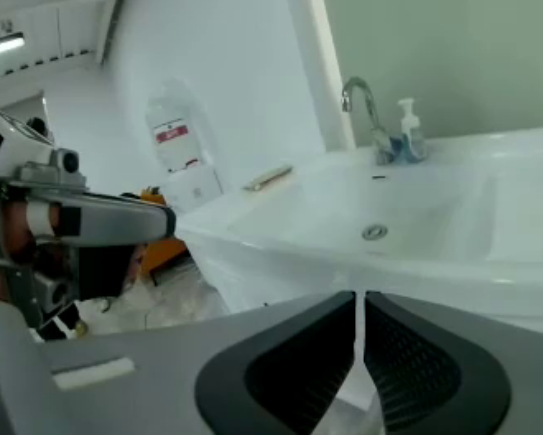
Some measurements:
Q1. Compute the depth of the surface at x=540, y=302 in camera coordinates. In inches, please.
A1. 5.7

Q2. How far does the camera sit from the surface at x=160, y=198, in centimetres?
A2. 216.0

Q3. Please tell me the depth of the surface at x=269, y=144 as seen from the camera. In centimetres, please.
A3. 109.3

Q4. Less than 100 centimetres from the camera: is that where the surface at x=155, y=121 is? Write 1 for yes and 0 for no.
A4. 0

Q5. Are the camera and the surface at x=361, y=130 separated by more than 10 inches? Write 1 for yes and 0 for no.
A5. 1

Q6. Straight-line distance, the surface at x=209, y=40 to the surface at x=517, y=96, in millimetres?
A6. 1360

